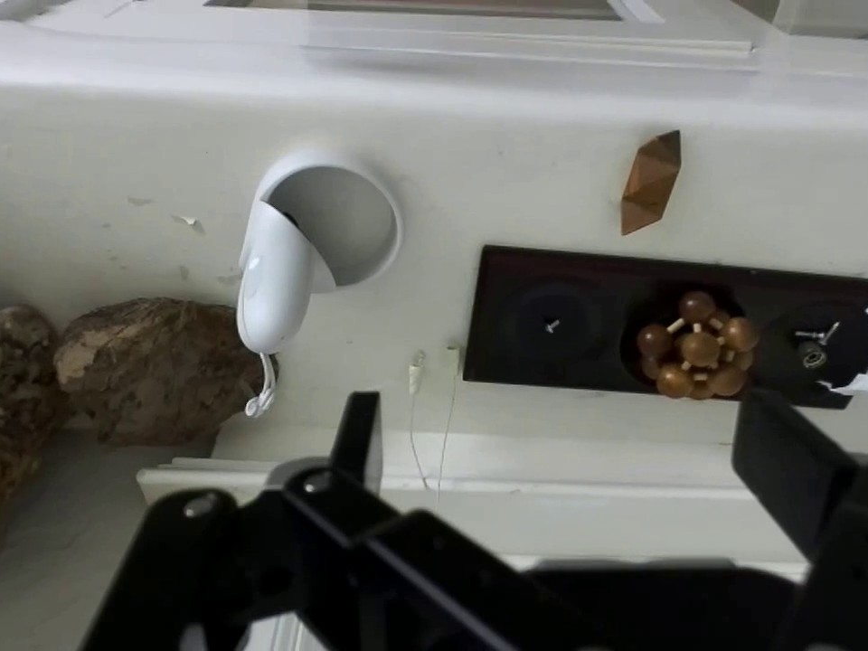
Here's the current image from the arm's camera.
The overall length of the brown faceted block at [655, 165] works out to sixty millimetres.
The brown faceted block at [655, 165] has a width of twenty-six millimetres.
The scene depth at the brown faceted block at [655, 165] is three hundred ninety-two millimetres.
